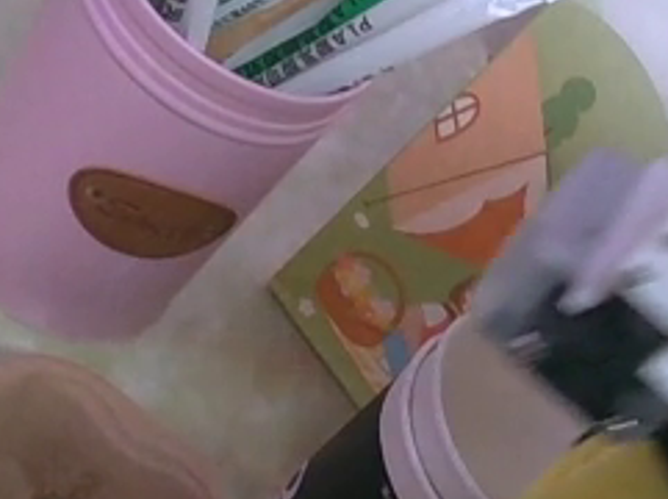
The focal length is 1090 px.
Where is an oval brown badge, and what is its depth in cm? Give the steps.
Pixel: (137, 217)
Endpoints: (71, 196), (214, 241)
Size in pixels = √((214 - 71)² + (241 - 196)²) = 150 px
Physical size ≈ 5.2 cm
Depth = focal length × physical size / size in pixels = 1090 × 5.2 / 150 = 37.8 cm
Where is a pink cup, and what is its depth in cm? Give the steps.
Pixel: (120, 153)
Endpoints: (11, 70), (223, 236)
Size in pixels = √((223 - 11)² + (236 - 70)²) = 269 px
Physical size ≈ 9.0 cm
Depth = focal length × physical size / size in pixels = 1090 × 9.0 / 269 = 36.5 cm
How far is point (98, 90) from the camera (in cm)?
33.2
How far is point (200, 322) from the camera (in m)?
0.47
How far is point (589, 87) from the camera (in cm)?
36.4
